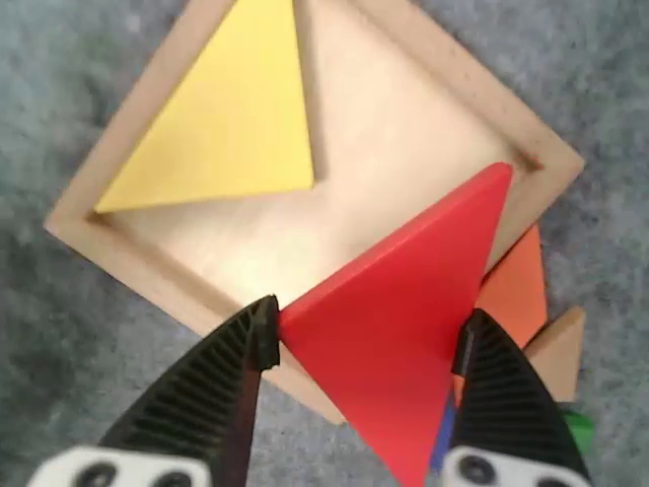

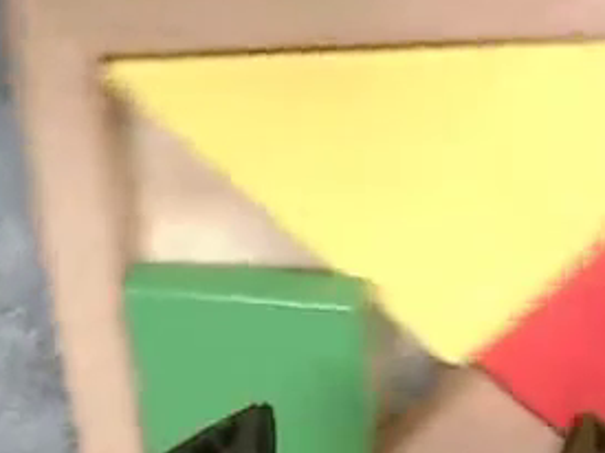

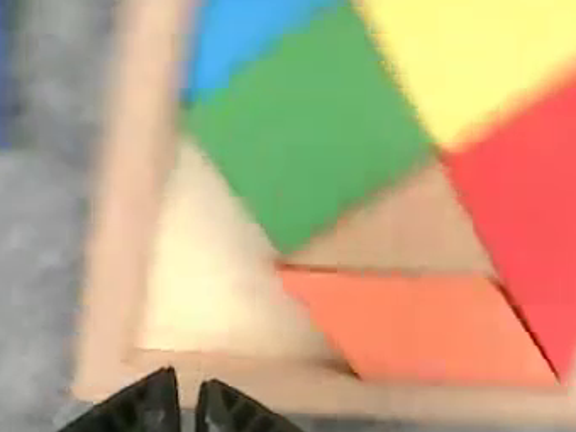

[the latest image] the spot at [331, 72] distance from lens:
15 cm
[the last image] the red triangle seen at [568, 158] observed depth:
17 cm
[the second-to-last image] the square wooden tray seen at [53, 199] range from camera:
15 cm
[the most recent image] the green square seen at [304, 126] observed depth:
15 cm
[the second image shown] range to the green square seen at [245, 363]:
16 cm
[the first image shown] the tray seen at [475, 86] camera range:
14 cm
